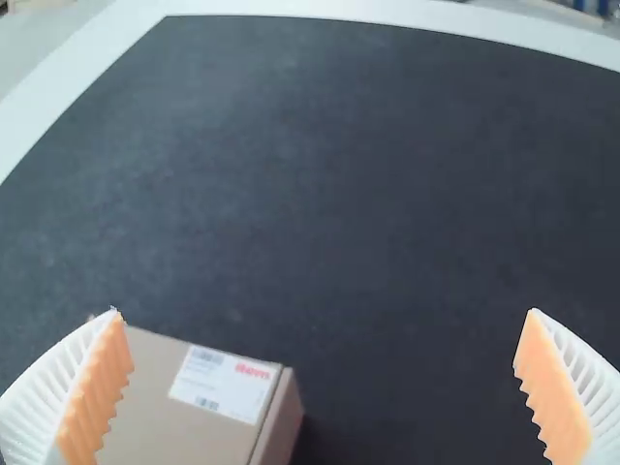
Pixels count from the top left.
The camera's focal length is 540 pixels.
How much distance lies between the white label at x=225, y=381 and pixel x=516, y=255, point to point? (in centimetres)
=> 32.5 centimetres
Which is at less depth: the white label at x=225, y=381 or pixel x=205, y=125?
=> The white label at x=225, y=381
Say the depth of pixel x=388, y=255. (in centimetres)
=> 53.2 centimetres
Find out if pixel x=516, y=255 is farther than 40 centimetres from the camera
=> Yes
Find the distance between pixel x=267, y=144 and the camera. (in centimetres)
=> 66.4 centimetres
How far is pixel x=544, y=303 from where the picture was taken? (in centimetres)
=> 47.5 centimetres
